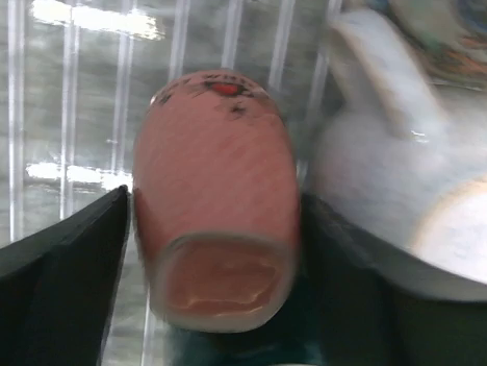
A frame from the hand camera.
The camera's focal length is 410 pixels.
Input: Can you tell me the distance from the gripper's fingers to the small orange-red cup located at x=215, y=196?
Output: Distance is 3.1 cm.
